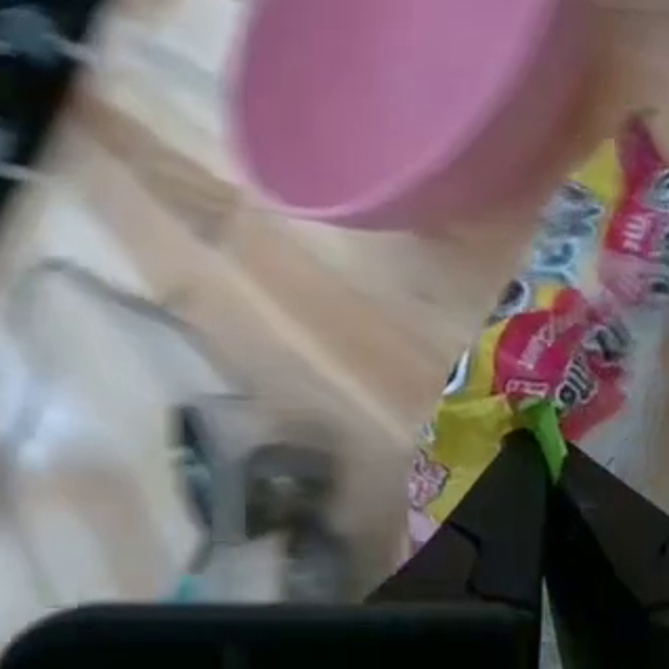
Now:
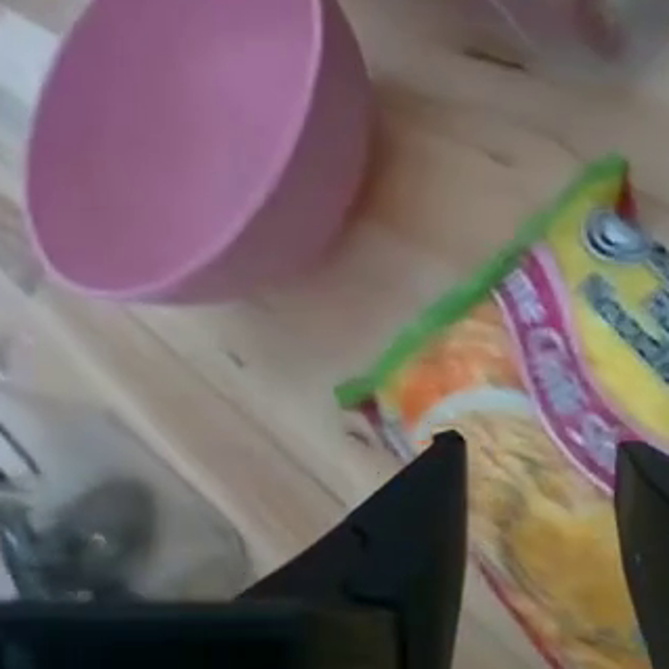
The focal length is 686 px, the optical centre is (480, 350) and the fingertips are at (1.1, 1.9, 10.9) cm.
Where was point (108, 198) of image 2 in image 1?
[307, 130]
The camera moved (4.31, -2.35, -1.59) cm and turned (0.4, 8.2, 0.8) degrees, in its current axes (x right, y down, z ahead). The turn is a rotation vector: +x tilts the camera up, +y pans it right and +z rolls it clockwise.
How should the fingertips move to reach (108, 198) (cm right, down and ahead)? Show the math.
Same point in image 1: (307, 130)
Lens distortion: small
Corrected for the turn = (307, 130) rotated by (-0.4, -8.2, -0.8) degrees = (195, 128)
Shift in x = 195 - 108 = 87 px
Pixels from centre = 195 - 480 = -285 px
Depth = (focal length × move right - pixels from centre × move ahead) / shift = (686 × 4.31 - (-285) × (-1.59)) / 87 = (2956.66 - 453.15) / 87 = 2503.51 / 87 = 28.8 cm
Right of the camera ≈ -15.7 cm
Down from the camera ≈ -6.5 cm
Offset = (right, down, depth) - fingertips = (-15.7, -6.5, 28.8) - (1.1, 1.9, 10.9) = (-16.8, -8.4, 17.9) cm
Between the fingers? no
